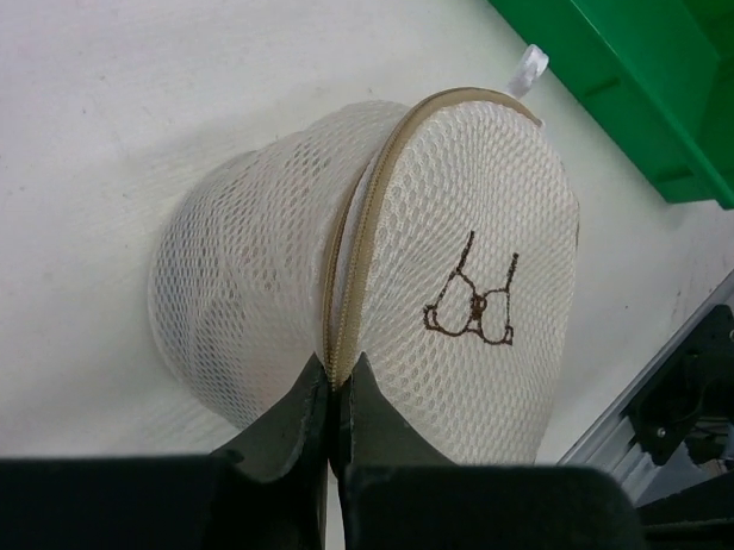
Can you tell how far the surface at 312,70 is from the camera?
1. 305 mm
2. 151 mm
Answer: 1. 305 mm
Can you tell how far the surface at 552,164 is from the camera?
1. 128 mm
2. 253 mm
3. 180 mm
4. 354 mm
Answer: 3. 180 mm
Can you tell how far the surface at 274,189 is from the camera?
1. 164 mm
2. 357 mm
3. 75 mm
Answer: 1. 164 mm
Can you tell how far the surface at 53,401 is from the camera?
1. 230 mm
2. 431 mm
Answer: 1. 230 mm
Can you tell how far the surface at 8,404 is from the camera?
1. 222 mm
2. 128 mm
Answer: 1. 222 mm
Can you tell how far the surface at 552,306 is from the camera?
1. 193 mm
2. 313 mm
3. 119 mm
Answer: 1. 193 mm
